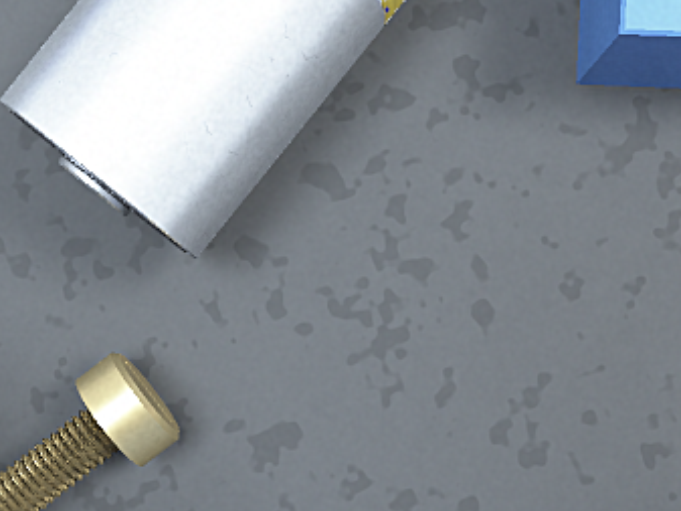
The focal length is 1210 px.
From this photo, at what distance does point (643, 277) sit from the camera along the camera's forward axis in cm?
17.6

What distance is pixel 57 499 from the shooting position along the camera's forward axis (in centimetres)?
17.1

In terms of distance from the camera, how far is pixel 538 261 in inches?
6.92

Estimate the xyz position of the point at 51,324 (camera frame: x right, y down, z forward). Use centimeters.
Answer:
(-4.2, 1.0, 17.4)

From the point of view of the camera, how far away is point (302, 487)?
0.564ft

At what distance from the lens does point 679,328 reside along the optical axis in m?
0.175

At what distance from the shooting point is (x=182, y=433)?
0.566 feet

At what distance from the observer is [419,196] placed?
0.176m

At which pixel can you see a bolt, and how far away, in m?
(51, 469), 0.161 m

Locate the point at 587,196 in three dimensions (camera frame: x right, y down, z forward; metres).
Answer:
(0.035, -0.008, 0.177)

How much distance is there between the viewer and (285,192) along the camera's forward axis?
0.578 ft

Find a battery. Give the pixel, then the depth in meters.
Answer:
[239, 17], 0.146 meters
